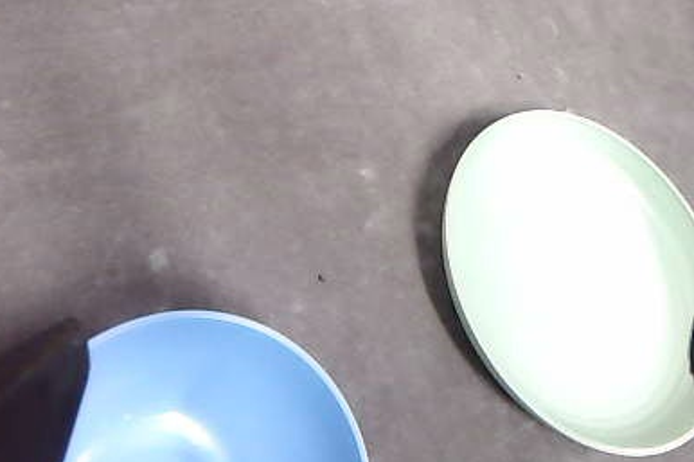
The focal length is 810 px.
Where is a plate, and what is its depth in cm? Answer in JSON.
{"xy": [581, 275], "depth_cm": 48.4}
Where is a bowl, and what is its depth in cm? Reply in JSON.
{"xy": [209, 446], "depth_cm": 34.2}
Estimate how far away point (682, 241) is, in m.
0.527
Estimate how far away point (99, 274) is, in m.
0.356
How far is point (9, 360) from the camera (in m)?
0.106
